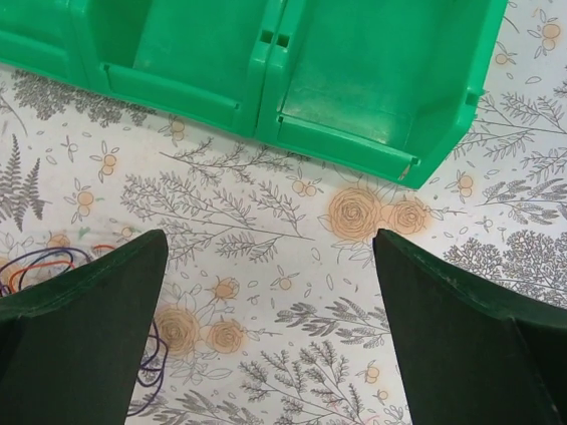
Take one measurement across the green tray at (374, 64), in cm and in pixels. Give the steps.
Physical size ~ 31.1 cm
Edge pixels: (15, 66), (488, 66)
Apparent size = 488 - 15 = 473 px
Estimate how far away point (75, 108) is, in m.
0.311
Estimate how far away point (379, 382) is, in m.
0.310
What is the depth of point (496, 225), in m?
0.303
